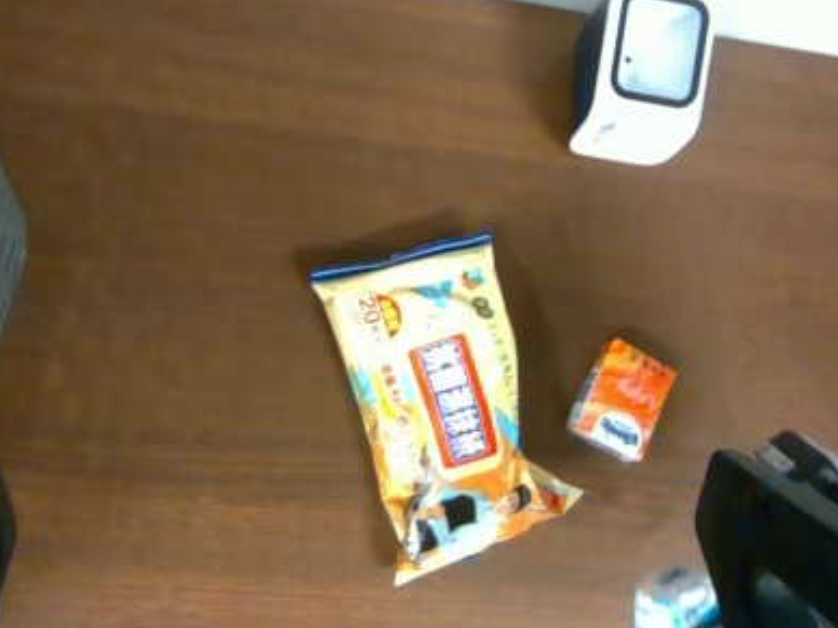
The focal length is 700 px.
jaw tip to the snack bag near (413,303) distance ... 406 mm
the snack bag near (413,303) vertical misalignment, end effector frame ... down: 183 mm
